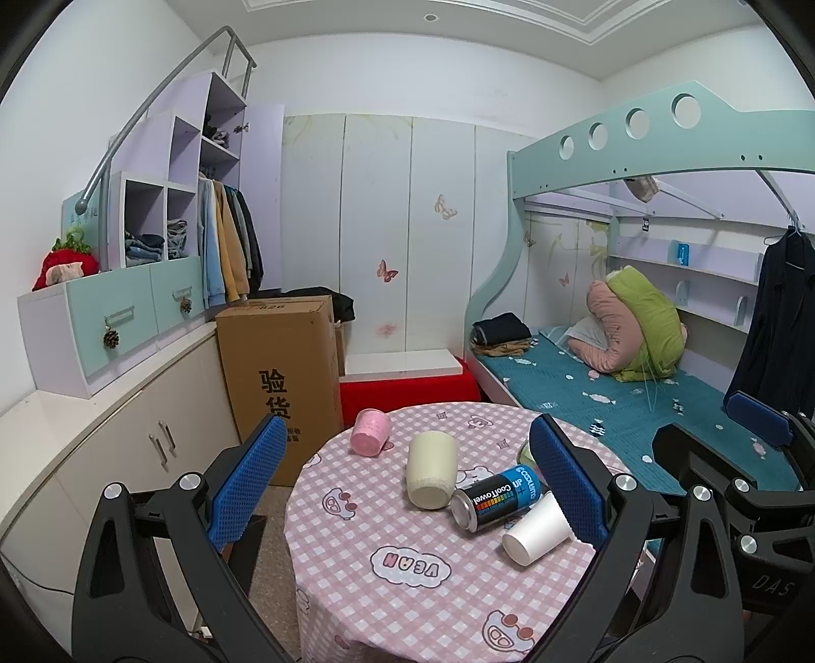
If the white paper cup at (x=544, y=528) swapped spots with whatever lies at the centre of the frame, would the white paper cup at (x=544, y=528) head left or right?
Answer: left
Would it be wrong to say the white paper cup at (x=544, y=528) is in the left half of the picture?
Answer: yes
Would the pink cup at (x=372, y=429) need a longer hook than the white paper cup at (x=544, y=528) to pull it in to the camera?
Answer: yes
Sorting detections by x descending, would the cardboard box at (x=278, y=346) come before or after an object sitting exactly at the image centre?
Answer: after
